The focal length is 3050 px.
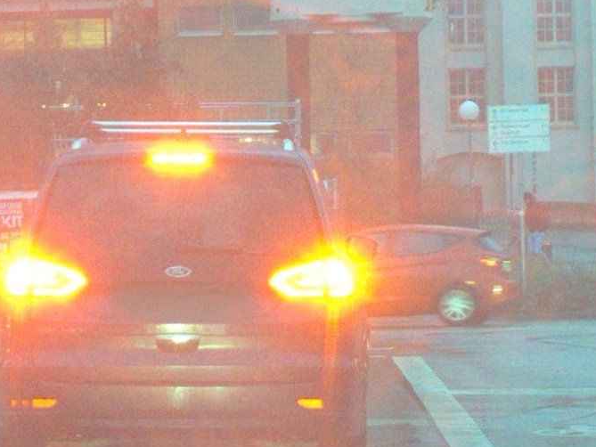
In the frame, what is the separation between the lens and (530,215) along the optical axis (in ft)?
73.3

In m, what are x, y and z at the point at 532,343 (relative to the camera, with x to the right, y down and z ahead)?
(1.71, 0.87, 22.27)

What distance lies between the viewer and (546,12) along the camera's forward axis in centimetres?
2230

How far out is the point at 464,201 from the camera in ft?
73.3

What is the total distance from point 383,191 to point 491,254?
3.06 feet

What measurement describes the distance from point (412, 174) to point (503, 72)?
3.30 feet

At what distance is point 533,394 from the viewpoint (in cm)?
2227

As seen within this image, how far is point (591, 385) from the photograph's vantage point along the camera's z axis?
22224mm

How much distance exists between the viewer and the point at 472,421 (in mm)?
22299

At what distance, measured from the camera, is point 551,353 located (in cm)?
2224

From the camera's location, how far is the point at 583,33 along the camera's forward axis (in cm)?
2224

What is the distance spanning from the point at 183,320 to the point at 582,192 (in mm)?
8316

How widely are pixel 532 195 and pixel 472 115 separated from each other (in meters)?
0.73

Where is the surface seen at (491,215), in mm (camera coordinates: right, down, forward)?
(1411, -65, 22283)

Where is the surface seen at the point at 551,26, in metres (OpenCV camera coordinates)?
(1.84, -1.43, 22.24)

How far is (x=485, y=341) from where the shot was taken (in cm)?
2236
